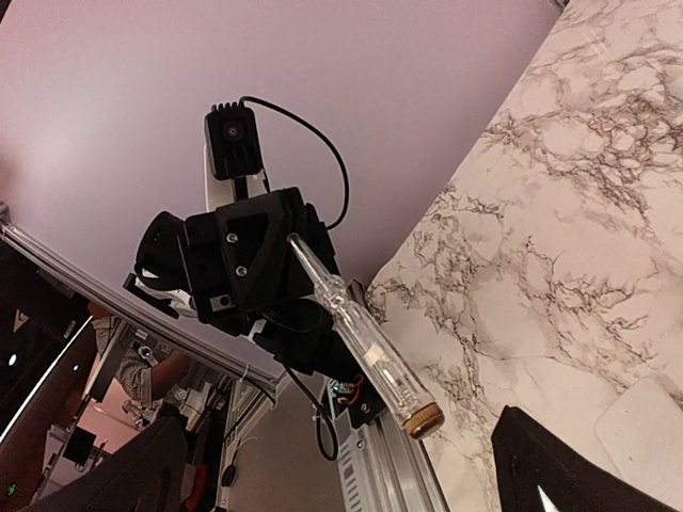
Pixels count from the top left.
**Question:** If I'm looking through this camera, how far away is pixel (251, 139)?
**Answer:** 24.6 centimeters

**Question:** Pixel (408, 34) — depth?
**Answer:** 54.8 centimeters

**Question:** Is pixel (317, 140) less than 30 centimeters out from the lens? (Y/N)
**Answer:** N

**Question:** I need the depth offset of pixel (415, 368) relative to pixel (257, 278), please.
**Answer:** 20.8 centimeters

